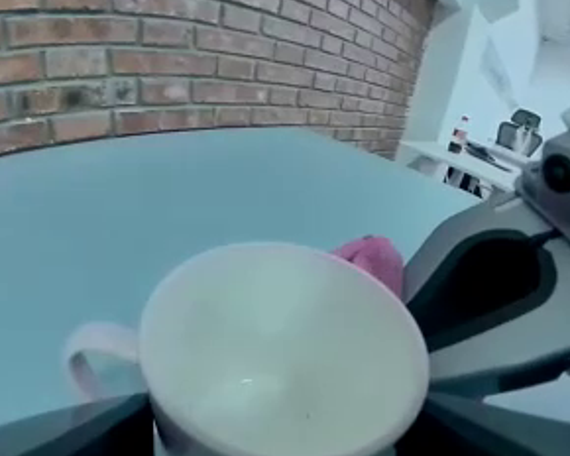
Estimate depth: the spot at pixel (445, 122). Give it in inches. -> 51
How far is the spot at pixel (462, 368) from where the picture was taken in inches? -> 4
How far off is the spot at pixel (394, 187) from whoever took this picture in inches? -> 21
